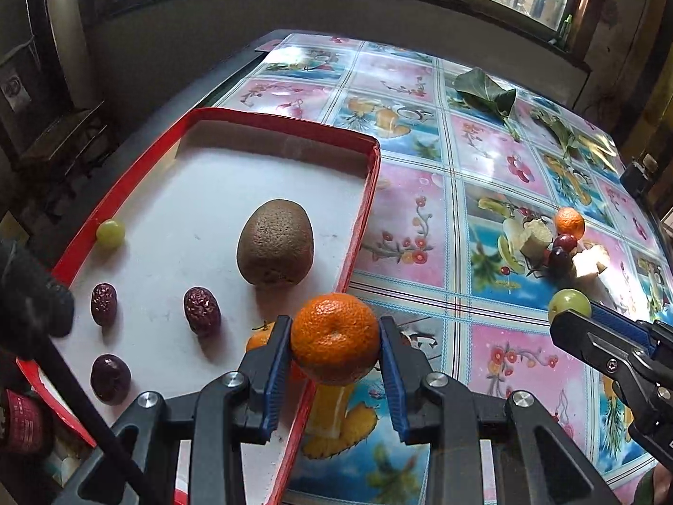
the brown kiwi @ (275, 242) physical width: 4.5 cm
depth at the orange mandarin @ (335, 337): 10.0 cm
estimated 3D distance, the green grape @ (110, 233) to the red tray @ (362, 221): 19.2 cm
